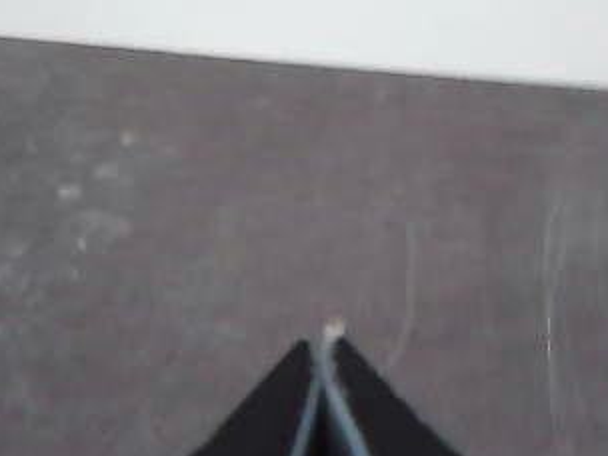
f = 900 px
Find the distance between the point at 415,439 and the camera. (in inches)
3.9 inches.
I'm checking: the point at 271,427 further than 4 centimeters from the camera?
Yes.
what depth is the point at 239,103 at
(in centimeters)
67.5 centimeters.
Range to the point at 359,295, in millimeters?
457 millimeters.
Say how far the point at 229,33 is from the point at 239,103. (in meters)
0.102 meters.
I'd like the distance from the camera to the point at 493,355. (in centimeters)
42.0 centimeters.
